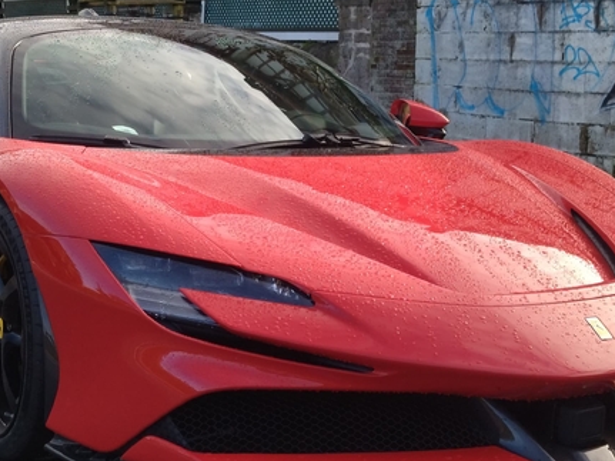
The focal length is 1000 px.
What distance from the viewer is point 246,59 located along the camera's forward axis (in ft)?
11.5

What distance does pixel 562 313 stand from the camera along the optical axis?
2.26 metres

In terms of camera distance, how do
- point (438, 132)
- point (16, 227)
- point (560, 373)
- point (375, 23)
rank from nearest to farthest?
point (560, 373), point (16, 227), point (438, 132), point (375, 23)

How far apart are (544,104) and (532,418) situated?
588 centimetres

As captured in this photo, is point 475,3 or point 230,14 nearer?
point 475,3

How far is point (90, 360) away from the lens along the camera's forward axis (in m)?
2.25

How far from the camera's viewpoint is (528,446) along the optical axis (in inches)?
83.9

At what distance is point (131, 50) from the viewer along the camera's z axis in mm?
3340

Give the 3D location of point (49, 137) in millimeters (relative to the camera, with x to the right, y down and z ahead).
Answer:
(-761, -273, 2922)

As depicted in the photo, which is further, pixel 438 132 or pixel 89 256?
pixel 438 132

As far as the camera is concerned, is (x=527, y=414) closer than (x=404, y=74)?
Yes

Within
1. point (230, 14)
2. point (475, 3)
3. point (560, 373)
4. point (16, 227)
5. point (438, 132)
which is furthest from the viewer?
point (230, 14)

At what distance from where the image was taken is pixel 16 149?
109 inches

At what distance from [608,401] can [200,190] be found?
1.07 m

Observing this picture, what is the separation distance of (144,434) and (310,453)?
36cm

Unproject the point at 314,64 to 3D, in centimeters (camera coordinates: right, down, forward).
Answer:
(3, -63, 382)

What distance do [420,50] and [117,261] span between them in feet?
23.1

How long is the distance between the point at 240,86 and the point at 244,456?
1.53 metres

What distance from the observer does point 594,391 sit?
2162mm

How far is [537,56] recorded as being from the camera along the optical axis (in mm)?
7775

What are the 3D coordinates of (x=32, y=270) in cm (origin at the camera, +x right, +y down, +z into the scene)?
(-67, 10, 242)

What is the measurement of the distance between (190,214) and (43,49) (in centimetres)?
128

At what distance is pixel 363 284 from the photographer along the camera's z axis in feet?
7.19
